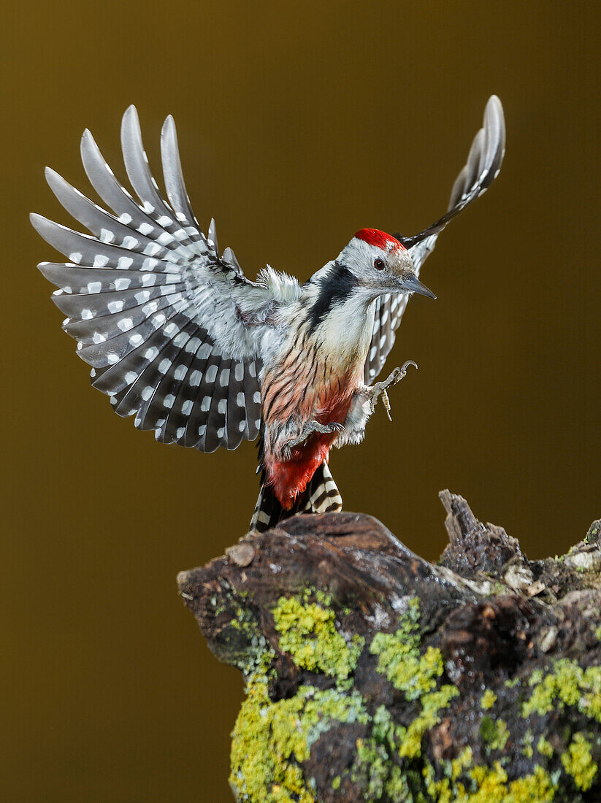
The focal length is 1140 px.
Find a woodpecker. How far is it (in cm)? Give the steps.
Position in the image: (237, 323)
Opposite edges: (38, 266), (407, 366)
Span in the image = √((407 − 38)² + (366 − 266)²) = 382 px
Real span ≈ 19.5 cm
Distance = focal length × real span ÷ span in the image = 1140 × 19.5 ÷ 382 = 58.2 cm
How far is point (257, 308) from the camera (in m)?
0.58
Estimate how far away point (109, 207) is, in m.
0.55
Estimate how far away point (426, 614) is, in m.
0.46
